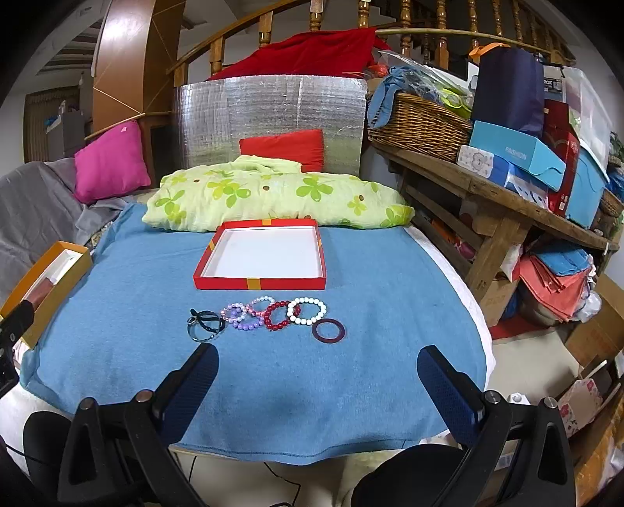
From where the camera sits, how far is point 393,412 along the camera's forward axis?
0.294 meters

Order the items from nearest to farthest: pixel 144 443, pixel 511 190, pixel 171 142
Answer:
pixel 144 443, pixel 511 190, pixel 171 142

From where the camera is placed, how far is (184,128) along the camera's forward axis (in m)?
0.942

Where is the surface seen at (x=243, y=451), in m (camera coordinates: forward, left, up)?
(0.253, 0.099, -0.242)

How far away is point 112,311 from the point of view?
1.216ft

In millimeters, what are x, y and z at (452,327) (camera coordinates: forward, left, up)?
(406, -267, -103)

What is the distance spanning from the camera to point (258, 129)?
1.019 metres

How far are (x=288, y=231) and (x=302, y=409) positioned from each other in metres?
0.466

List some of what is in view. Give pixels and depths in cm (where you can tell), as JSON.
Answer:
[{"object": "green flowered quilt", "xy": [273, 197], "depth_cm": 62.8}, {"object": "blue cloth", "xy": [254, 374], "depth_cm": 31.8}, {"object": "white bead bracelet", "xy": [307, 311]}, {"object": "wooden bench", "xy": [503, 199], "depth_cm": 45.1}, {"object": "dark metal bangle", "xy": [205, 326]}, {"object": "red bead bracelet", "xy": [279, 315]}]

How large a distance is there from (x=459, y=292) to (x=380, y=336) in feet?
0.862

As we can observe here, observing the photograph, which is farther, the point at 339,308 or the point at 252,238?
the point at 252,238

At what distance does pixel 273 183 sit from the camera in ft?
2.112

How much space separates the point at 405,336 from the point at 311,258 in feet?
0.895

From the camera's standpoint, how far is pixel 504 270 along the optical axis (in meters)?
0.705

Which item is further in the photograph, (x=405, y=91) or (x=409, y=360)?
(x=405, y=91)

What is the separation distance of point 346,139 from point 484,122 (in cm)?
69.0

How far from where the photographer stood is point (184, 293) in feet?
1.426

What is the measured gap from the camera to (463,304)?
1.518ft
